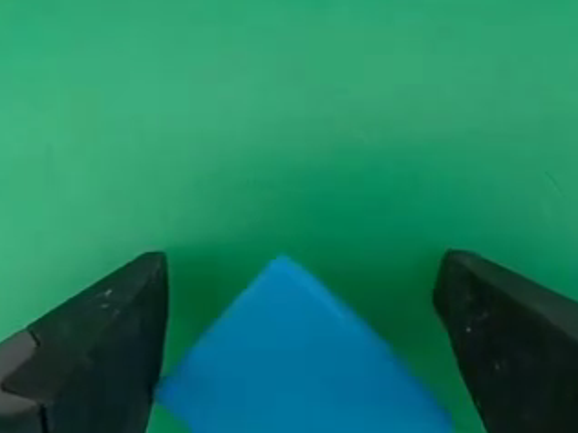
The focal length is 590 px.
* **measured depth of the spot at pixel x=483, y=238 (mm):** 115
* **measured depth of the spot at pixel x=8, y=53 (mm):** 117
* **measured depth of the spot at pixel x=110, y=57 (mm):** 116
